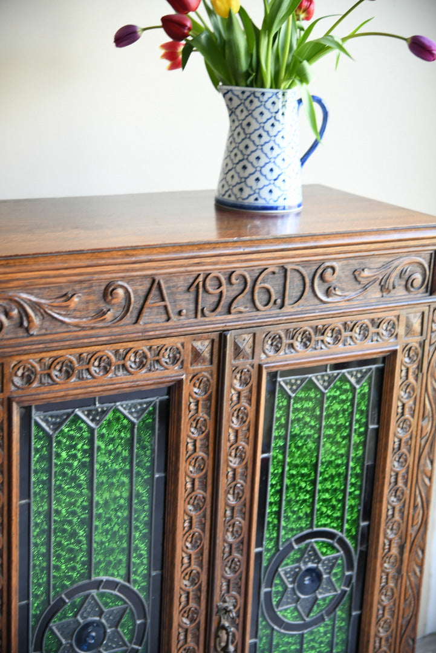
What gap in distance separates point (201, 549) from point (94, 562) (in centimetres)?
20

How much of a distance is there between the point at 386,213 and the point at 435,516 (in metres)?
1.07

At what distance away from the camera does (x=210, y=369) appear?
1.32 metres

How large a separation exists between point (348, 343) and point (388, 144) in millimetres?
802

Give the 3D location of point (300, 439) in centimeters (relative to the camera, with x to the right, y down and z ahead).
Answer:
(16, 22, 145)

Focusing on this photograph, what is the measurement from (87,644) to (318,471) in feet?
1.75

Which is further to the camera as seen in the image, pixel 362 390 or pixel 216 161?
pixel 216 161

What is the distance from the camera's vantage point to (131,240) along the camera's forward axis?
120cm

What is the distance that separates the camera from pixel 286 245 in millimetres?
1289

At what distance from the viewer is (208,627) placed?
4.75 ft

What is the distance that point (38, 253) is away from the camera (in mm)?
1111

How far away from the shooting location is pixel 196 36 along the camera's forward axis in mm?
1392

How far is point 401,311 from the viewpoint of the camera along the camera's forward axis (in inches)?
57.7

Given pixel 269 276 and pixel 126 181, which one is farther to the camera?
pixel 126 181

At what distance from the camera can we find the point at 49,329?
3.81 feet

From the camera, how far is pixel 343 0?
1.83 metres

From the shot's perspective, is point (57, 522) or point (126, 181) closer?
point (57, 522)

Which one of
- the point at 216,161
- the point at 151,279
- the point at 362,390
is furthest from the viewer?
the point at 216,161

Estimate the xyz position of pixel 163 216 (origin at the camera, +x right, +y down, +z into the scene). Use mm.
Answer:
(-101, -205, 1403)

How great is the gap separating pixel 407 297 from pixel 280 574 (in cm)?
60

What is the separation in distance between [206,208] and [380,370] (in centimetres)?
47

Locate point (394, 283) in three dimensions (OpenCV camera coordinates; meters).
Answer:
(0.34, -0.08, 1.44)

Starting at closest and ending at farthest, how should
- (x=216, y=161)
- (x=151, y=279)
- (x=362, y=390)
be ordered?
(x=151, y=279), (x=362, y=390), (x=216, y=161)
